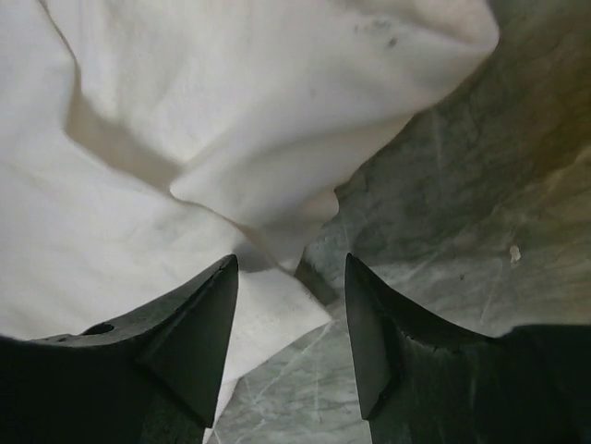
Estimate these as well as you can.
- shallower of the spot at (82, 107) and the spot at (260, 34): spot at (260, 34)
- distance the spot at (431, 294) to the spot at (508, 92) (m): 0.084
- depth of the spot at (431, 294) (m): 0.154
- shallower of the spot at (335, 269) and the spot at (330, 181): spot at (330, 181)
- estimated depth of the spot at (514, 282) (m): 0.143
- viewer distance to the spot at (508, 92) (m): 0.109
